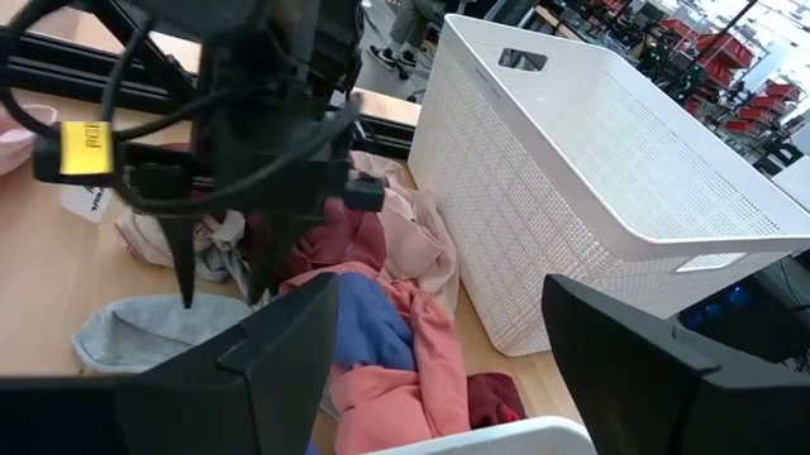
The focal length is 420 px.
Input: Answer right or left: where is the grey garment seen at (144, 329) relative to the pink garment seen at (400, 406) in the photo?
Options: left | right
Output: left
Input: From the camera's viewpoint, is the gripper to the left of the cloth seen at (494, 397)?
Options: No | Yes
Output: Yes
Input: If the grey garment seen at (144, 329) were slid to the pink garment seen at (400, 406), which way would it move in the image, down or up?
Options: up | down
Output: down
